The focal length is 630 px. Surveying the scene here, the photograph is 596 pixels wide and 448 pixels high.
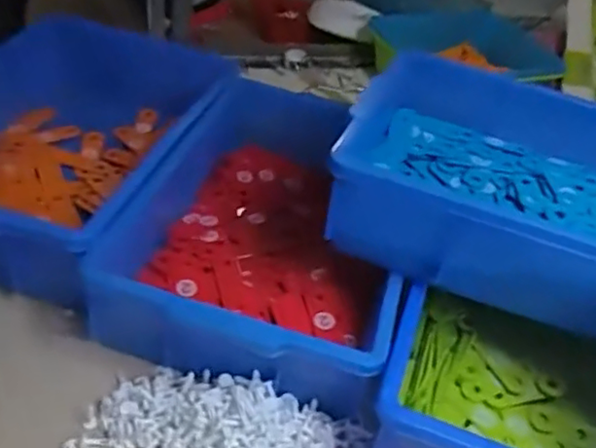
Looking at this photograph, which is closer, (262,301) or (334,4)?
(262,301)

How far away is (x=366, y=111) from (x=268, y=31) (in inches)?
19.49

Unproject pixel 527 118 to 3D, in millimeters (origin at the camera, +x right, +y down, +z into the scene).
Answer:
(239, -110, 648)

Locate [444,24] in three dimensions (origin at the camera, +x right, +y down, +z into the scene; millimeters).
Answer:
(238, -322, 1014)

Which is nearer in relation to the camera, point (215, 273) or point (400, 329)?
point (400, 329)

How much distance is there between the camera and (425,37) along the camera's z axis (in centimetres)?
102.4

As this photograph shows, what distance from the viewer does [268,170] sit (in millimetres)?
761

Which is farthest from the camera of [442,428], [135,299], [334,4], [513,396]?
[334,4]

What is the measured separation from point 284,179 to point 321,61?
1.121 feet

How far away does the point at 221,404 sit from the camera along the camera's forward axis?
490mm

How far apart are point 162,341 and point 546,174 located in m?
0.396

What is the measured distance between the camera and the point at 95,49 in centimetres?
78.7

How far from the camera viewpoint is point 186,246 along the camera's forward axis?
62.3cm

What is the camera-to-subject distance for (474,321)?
592 mm

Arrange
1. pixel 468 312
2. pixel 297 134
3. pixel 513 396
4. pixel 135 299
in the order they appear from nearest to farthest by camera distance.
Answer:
pixel 135 299, pixel 513 396, pixel 468 312, pixel 297 134

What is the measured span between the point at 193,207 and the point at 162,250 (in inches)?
3.06

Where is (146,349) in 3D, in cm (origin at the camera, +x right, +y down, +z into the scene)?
(-12.5, 10.3, 53.1)

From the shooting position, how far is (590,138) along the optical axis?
63.3cm

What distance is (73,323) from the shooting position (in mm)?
553

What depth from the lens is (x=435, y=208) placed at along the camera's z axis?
46.9cm

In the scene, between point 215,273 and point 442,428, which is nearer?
point 442,428

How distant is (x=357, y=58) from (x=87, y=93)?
428mm

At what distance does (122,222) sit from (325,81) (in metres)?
0.526
